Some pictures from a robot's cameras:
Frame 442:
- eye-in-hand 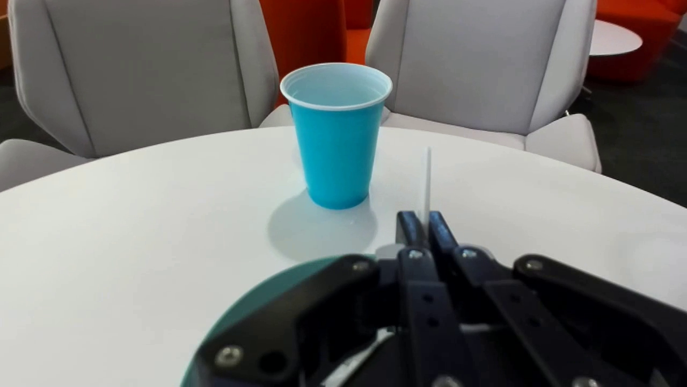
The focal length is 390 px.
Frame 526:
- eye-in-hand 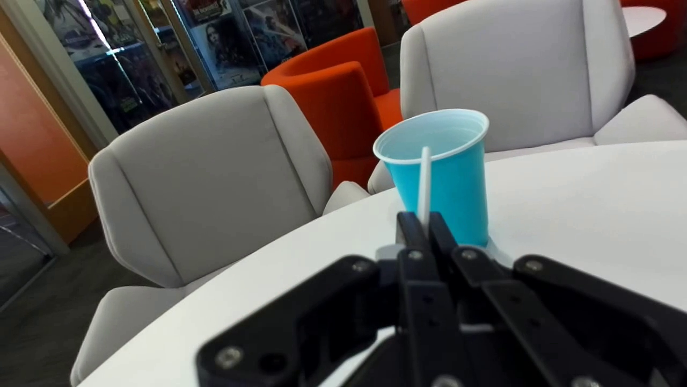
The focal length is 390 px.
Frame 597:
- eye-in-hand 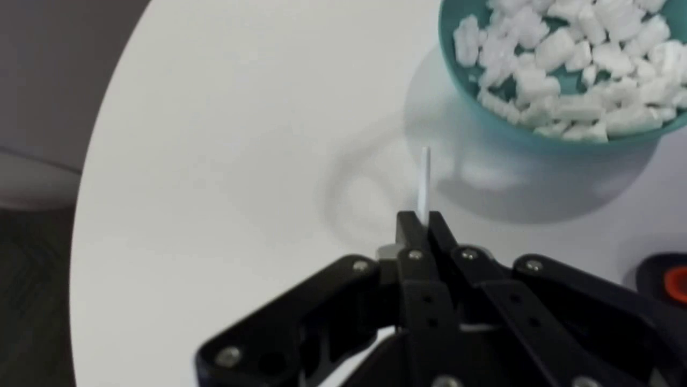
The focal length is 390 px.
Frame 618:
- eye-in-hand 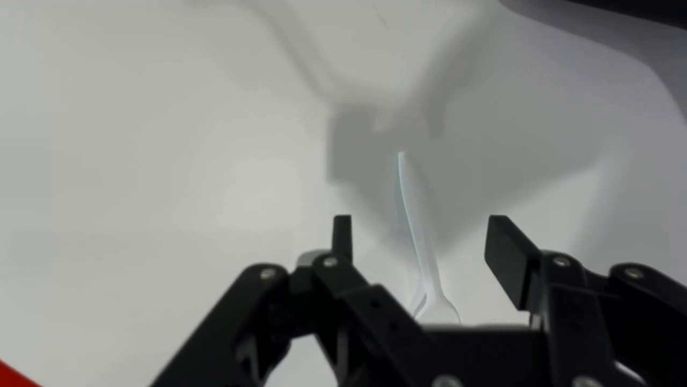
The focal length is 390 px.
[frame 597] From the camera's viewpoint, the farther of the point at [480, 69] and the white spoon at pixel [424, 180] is the point at [480, 69].
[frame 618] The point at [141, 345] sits 24.8cm from the camera.
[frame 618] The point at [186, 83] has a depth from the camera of 20.8cm.
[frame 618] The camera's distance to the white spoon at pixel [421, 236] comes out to 23.2cm.
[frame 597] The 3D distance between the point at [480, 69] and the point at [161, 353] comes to 33.7cm.
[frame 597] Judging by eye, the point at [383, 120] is 31.7cm from the camera.
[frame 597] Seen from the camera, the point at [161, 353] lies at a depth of 31.7cm.
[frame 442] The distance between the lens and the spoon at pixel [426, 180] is 17.4cm.
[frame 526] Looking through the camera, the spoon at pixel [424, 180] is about 17.4cm away.
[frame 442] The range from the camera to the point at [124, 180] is 42.2cm.
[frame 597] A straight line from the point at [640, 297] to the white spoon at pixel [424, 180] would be 8.8cm long.
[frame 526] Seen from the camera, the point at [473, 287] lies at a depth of 11.1cm.
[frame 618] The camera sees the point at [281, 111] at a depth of 21.3cm.
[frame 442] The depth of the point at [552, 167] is 44.5cm.
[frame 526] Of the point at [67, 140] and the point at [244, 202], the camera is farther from the point at [67, 140].
